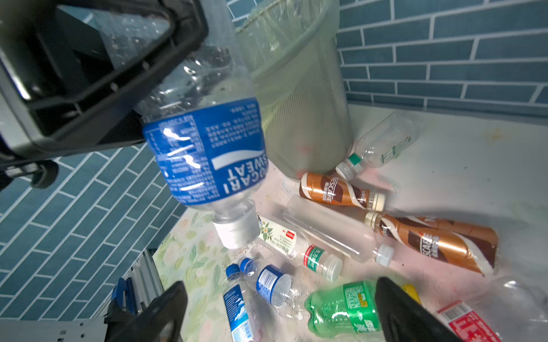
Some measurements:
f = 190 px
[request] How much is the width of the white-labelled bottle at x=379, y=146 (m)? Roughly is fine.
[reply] About 0.07 m
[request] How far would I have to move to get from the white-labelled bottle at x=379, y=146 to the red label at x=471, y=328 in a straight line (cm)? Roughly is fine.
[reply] About 28 cm
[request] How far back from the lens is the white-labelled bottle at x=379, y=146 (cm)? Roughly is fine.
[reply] About 39 cm
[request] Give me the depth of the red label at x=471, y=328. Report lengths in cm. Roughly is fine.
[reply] About 22 cm
